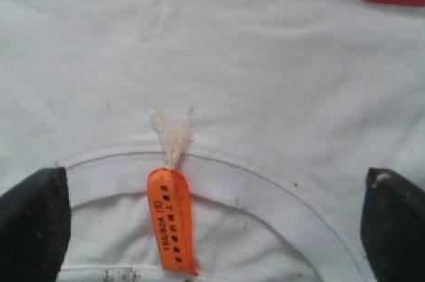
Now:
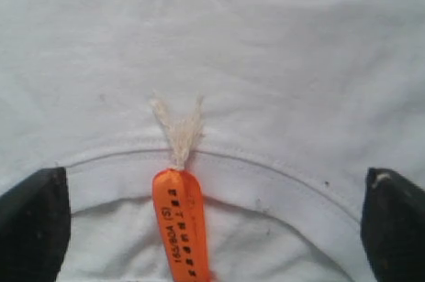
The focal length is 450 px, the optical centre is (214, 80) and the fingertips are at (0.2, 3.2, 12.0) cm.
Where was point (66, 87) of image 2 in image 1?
[77, 96]
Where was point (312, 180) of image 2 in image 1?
[283, 182]
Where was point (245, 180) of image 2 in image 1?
[227, 180]
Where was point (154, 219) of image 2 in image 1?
[148, 212]
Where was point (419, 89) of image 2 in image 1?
[375, 106]
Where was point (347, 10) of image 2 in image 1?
[315, 39]
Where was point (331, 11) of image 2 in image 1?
[303, 40]
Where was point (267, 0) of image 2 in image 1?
[250, 29]
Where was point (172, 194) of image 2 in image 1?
[163, 190]
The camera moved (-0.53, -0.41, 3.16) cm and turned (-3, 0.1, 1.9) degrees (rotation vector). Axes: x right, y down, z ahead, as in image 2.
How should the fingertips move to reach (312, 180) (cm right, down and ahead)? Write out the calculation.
In image 1: (283, 182)
Lens distortion: small
Corrected for the turn = (283, 182) rotated by (3, -0.1, -1.9) degrees = (284, 155)
Disparity in x = 284 - 312 = -28 px
Pixels from centre = 284 - 214 = 70 px
Depth = (focal length * move right - pixels from centre * move ahead) / disparity = (450 * (-0.53) - 70 * 3.16) / (-28) = (-238.5 - 221.2) / (-28) = -459.7 / (-28) = 16.4 cm
Right of the camera = (x - centre x) * depth / focal length = (312 - 214) * 16.4 / 450 = 3.6 cm
Down from the camera = (y - centre y) * depth / focal length = (180 - 80) * 16.4 / 450 = 3.6 cm
From the fingertips = (right, down, depth) - fingertips = (3.6, 3.6, 16.4) - (0.2, 3.2, 12.0) = (3.4, 0.4, 4.4) cm
Between the fingers? no
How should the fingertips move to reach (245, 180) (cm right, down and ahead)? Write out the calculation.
In image 1: (227, 180)
Lens distortion: small
Corrected for the turn = (227, 180) rotated by (3, -0.1, -1.9) degrees = (229, 155)
Disparity in y = 155 - 180 = -25 px
Pixels from centre = 155 - 80 = 75 px
Depth = (focal length * move down - pixels from centre * move ahead) / disparity = (450 * (-0.41) - 75 * 3.16) / (-25) = (-184.5 - 237) / (-25) = -421.5 / (-25) = 16.9 cm
Right of the camera = (x - centre x) * depth / focal length = (245 - 214) * 16.9 / 450 = 1.2 cm
Down from the camera = (y - centre y) * depth / focal length = (180 - 80) * 16.9 / 450 = 3.8 cm
From the fingertips = (right, down, depth) - fingertips = (1.2, 3.8, 16.9) - (0.2, 3.2, 12.0) = (1.0, 0.6, 4.9) cm
Between the fingers? no
